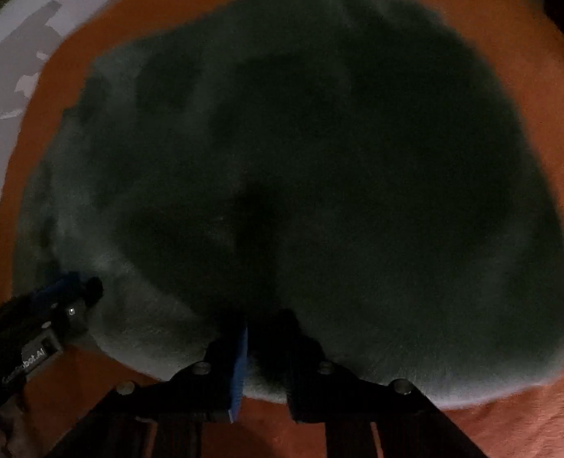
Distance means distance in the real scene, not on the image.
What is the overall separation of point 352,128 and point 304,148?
26 millimetres

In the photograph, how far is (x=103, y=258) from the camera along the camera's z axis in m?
0.126

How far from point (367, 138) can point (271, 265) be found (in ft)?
0.247

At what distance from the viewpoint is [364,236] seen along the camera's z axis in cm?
10.8

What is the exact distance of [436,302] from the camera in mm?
99

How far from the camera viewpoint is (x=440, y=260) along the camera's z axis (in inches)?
3.96

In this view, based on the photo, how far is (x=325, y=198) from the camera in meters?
0.112

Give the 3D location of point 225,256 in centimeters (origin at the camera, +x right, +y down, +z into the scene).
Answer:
(-2.6, 1.3, 11.5)

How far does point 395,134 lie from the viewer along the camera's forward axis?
0.356 ft

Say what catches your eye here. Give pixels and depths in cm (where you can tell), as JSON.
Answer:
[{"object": "dark green fleece garment", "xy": [307, 190], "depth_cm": 11.3}, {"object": "orange bed", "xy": [512, 428]}]

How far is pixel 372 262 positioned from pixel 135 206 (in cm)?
12.7

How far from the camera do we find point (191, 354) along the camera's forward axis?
4.21 inches

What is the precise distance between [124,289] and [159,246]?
0.036 metres

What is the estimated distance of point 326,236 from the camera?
11.0 cm

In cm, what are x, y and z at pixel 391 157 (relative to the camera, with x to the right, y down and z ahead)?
(5.2, -3.5, 10.8)
